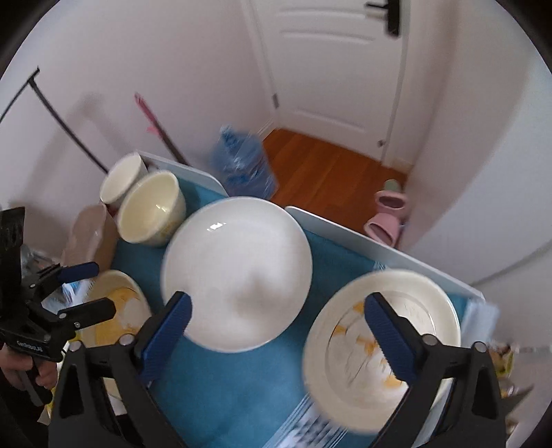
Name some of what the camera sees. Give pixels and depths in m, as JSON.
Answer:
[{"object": "small patterned plate", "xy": [355, 362], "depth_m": 0.184}, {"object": "white plate", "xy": [238, 272], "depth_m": 0.245}]

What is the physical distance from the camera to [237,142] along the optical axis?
0.966m

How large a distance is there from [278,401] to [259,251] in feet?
0.602

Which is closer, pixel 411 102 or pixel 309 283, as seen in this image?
pixel 309 283

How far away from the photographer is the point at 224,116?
1075 mm

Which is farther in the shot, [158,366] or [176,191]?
[176,191]

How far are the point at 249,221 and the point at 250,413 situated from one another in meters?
0.237

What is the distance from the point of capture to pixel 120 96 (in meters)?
0.537

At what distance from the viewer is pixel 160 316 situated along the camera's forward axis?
0.076m

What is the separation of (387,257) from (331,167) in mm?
1156

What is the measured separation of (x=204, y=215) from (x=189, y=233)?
0.103ft

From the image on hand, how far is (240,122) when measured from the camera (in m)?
1.208

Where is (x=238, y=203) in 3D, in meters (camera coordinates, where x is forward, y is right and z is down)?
(0.249, -0.044, -0.036)

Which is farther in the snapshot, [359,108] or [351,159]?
[351,159]

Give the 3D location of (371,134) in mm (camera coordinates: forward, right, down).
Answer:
(1077, 571, -589)

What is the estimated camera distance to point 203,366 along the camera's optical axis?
21.8 cm

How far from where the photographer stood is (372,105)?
0.902 m

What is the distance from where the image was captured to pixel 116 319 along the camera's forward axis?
253 millimetres
